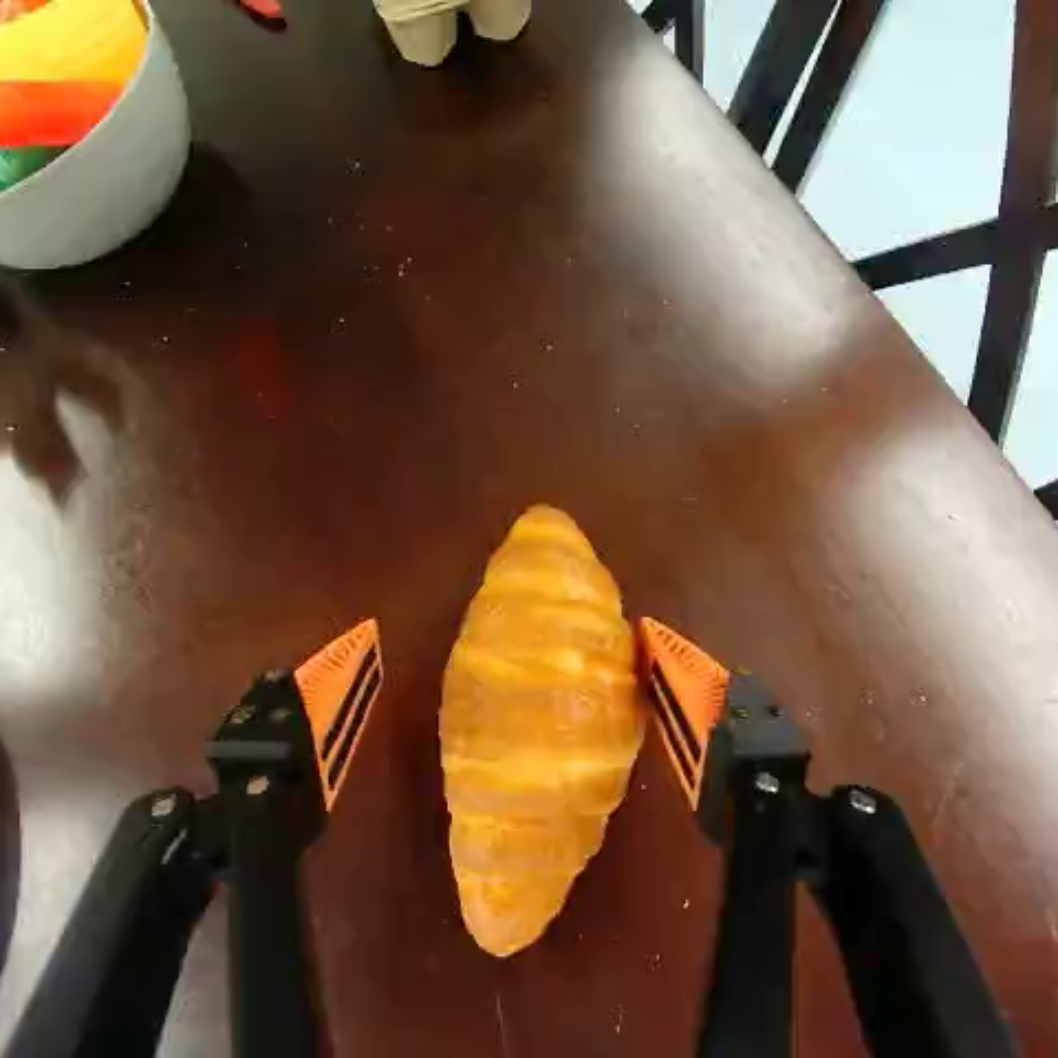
(1) How much is the width of the croissant at (541, 726)?
Solution: I'd put it at 6.5 centimeters.
(2) Give an estimate of the distance between the croissant at (541, 726) and the dark wooden table at (818, 554).
Solution: roughly 13.0 centimeters
(3) Measure longest side of the croissant at (541, 726).
Solution: Approximately 13.9 centimeters.
(4) What depth would a depth sensor at the camera report for the dark wooden table at (818, 554)?
Solution: Maybe 20.2 centimeters.
